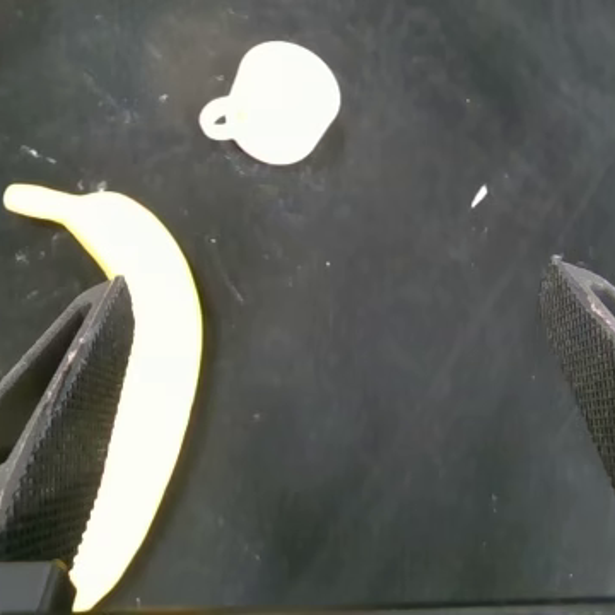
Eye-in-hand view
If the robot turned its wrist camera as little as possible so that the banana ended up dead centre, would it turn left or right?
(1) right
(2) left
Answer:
(2) left
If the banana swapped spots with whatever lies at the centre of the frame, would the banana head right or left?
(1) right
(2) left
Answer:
(1) right
